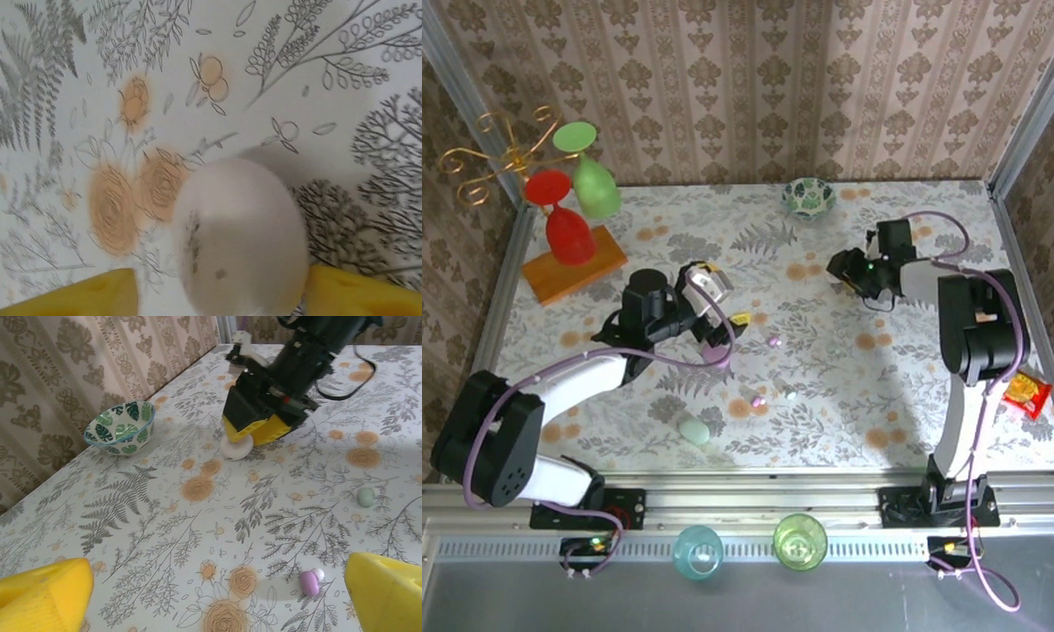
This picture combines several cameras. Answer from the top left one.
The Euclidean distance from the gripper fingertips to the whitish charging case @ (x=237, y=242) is 1.7 cm.
